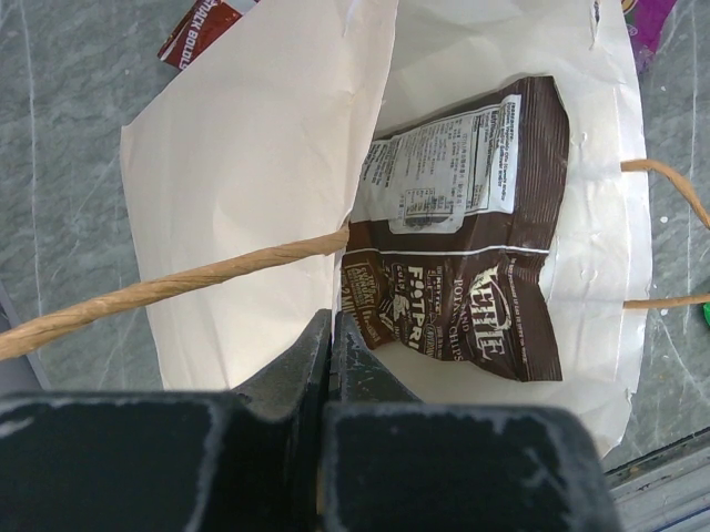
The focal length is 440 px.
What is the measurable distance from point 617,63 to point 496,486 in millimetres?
260

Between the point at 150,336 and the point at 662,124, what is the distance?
0.547 metres

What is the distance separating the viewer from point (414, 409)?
3.4 centimetres

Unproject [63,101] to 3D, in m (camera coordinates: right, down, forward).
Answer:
(-0.267, -0.154, 0.395)

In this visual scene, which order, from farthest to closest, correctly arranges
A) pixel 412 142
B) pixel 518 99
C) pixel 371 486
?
pixel 412 142 > pixel 518 99 > pixel 371 486

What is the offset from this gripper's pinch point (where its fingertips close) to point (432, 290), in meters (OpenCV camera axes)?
(0.041, -0.007, 0.087)

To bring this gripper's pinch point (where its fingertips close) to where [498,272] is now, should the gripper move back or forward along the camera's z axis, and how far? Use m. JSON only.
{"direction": "forward", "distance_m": 0.073}

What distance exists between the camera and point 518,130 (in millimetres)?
215

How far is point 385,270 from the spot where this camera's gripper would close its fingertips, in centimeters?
11.7

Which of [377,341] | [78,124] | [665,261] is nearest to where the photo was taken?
[377,341]

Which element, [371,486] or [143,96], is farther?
[143,96]

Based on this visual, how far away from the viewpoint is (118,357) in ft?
1.348

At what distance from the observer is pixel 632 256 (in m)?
0.231

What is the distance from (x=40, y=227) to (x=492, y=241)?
1.327 feet

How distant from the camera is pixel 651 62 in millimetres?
429

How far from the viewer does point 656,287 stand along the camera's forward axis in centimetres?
44.1

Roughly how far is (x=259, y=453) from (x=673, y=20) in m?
0.571

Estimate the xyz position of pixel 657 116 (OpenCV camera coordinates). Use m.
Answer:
(0.306, -0.153, 0.433)

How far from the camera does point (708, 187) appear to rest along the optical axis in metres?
0.440

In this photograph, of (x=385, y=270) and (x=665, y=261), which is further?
(x=665, y=261)

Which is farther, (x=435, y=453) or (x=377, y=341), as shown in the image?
(x=377, y=341)

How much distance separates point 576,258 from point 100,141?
0.408 metres

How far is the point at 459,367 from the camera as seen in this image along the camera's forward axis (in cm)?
24.3

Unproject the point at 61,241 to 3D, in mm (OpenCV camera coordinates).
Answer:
(-273, -26, 401)

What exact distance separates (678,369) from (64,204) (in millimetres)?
631

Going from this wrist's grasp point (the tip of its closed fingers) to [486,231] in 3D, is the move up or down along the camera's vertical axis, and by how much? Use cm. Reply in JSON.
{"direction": "up", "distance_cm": 3.8}

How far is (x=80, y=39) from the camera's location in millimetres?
393
